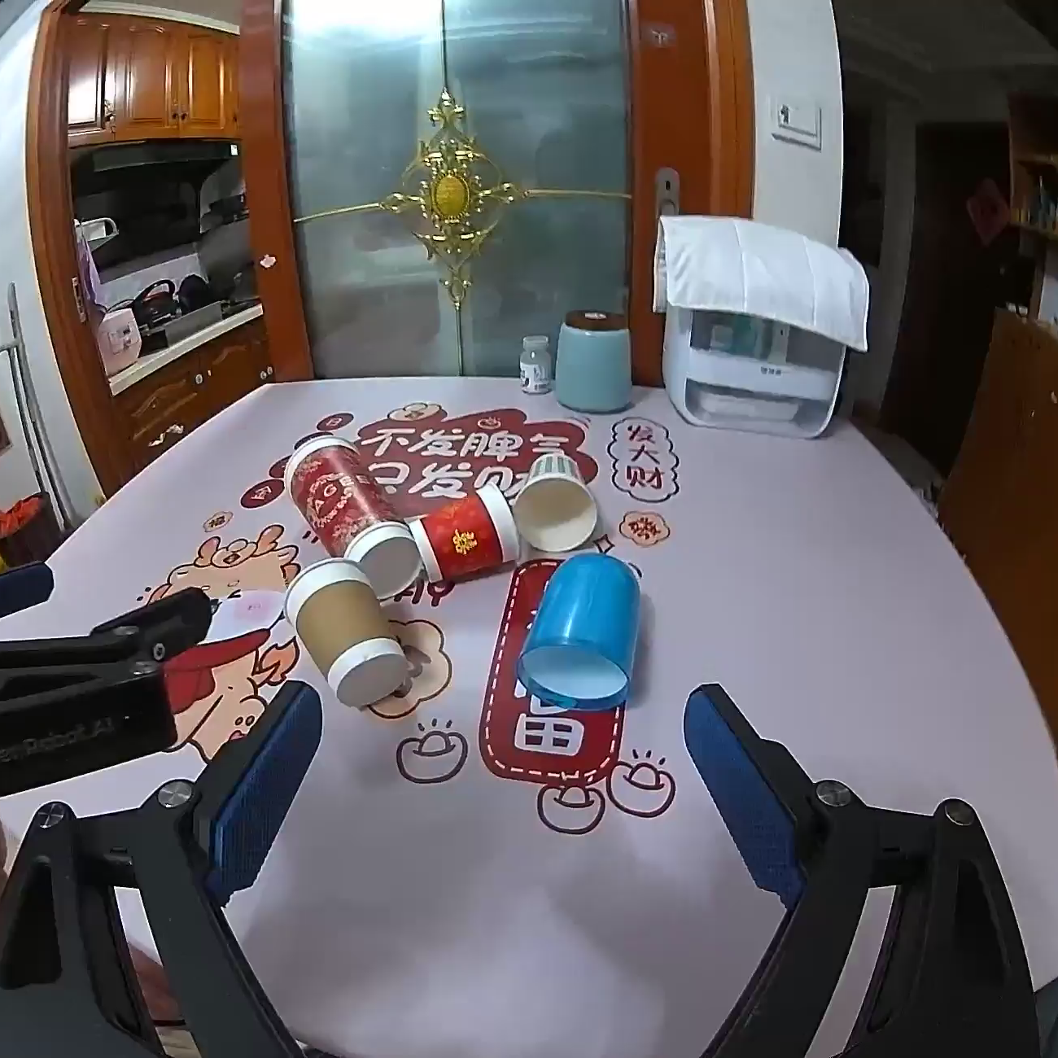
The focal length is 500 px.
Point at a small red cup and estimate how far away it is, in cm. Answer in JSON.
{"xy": [465, 538], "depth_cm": 38.9}
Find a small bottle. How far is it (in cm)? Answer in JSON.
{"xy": [537, 365], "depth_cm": 72.9}
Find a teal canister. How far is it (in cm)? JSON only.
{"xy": [592, 376], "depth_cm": 65.6}
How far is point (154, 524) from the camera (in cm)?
51.7
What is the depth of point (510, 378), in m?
0.82
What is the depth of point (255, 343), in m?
1.81
